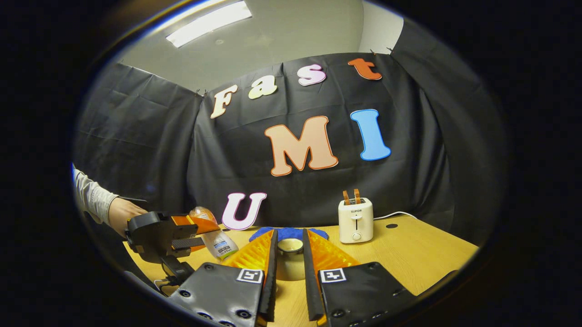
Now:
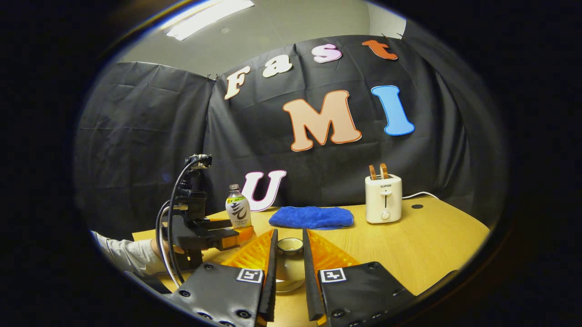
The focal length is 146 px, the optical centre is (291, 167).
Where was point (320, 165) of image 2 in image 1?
[298, 189]
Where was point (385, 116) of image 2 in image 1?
[362, 142]
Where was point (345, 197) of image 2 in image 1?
[321, 220]
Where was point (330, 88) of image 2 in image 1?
[311, 114]
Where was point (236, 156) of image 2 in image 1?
[219, 177]
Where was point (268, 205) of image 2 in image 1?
[249, 224]
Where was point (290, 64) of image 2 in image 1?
[275, 86]
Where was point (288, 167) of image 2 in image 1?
[269, 190]
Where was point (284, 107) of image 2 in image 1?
[266, 132]
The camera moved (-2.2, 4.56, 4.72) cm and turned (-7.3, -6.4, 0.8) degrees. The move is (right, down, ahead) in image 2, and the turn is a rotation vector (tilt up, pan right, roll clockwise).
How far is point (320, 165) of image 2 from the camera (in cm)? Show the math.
In image 1: (298, 189)
Lens distortion: small
With the camera's turn undone = (298, 189) rotated by (7.3, 6.4, -0.8) degrees = (315, 170)
Disparity in x = 315 − 320 = -5 px, too small to triangulate
Estimated depth ≈ 73.8 cm
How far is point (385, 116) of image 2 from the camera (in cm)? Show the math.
In image 1: (362, 142)
Lens distortion: too large to triangulate
Estimated depth ≈ 57.3 cm
